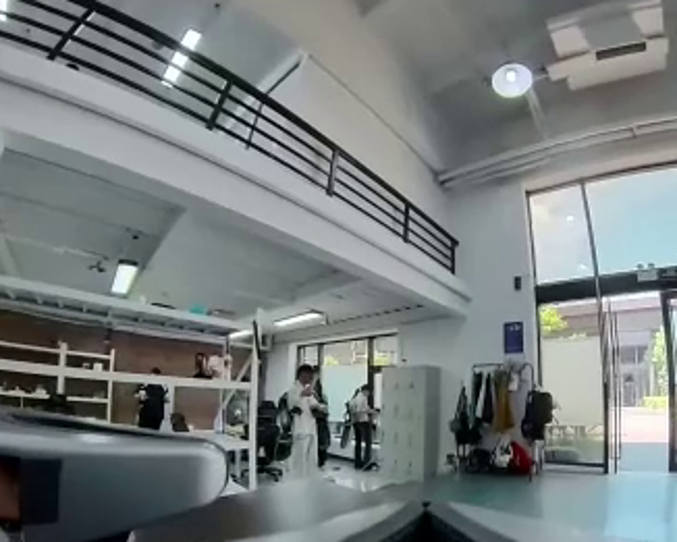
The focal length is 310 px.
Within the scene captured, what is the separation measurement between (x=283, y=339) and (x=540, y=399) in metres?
5.87

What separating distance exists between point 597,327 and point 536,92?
12.676 ft

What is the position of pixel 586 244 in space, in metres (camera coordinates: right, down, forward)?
(3.634, -0.591, 3.774)

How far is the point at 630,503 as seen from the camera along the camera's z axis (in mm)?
1535

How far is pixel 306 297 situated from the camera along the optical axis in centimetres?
457.3

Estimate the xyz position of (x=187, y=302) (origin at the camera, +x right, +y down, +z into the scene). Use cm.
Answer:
(-260.7, 45.4, 540.6)

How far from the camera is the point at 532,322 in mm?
3774

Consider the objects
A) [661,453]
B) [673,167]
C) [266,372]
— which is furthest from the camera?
[266,372]

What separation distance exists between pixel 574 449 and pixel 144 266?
6.09 meters

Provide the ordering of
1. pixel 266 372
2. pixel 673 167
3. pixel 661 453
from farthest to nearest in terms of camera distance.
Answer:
pixel 266 372 > pixel 673 167 > pixel 661 453

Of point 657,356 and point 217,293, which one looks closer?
point 657,356

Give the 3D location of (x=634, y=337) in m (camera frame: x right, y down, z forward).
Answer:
(3.892, 0.709, 2.879)

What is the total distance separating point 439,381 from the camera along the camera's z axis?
453.4cm

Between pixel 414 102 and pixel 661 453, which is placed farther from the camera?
pixel 414 102

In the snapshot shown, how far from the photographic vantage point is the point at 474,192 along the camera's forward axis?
526.5cm

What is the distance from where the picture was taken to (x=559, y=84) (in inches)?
154.13

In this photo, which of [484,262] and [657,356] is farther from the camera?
[484,262]

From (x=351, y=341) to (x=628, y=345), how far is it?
507.4 cm

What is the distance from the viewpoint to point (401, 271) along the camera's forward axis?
3.66m

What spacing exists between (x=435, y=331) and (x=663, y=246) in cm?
380.6

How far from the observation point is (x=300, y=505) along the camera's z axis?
84.2cm

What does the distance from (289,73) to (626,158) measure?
4.90 meters

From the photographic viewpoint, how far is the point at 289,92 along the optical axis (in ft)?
12.35
